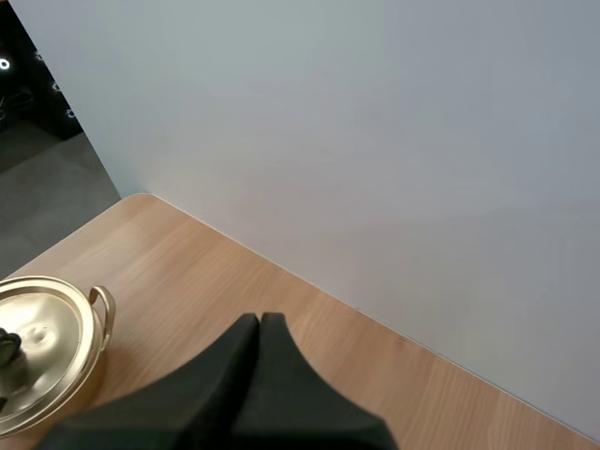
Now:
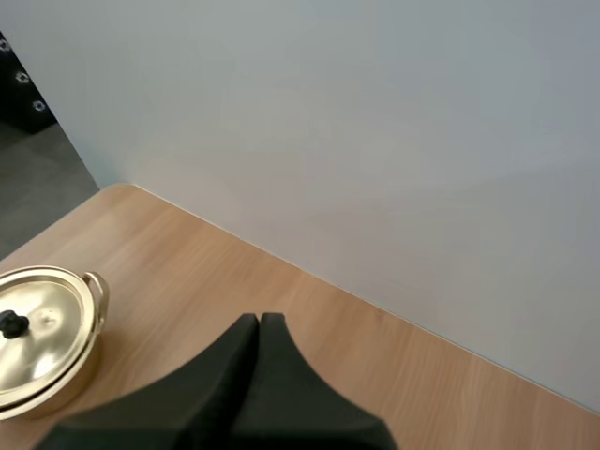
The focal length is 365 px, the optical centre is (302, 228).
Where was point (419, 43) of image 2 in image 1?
[453, 60]
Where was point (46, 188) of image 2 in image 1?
[73, 193]
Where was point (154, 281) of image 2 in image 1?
[168, 295]
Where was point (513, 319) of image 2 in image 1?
[548, 357]
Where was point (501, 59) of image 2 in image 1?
[546, 78]
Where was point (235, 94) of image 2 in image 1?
[256, 108]
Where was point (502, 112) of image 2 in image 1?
[544, 136]
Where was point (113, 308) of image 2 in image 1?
[123, 324]
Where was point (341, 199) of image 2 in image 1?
[363, 220]
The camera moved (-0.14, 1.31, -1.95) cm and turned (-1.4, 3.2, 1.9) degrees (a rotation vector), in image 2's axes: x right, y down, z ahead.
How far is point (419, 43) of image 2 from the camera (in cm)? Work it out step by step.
Match in image 1: (453, 60)
Lens distortion: small
Without the rotation = (453, 60) rotated by (1.4, -3.2, -1.9) degrees = (426, 48)
Shift in x = 426 − 419 = 7 px, too small to triangulate
Depth ≈ 26.7 cm
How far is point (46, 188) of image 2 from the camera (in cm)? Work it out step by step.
Match in image 1: (73, 193)
Lens distortion: small
Without the rotation = (73, 193) rotated by (1.4, -3.2, -1.9) degrees = (42, 191)
Shift in x = 42 − 46 = -4 px, too small to triangulate
Depth ≈ 171.4 cm
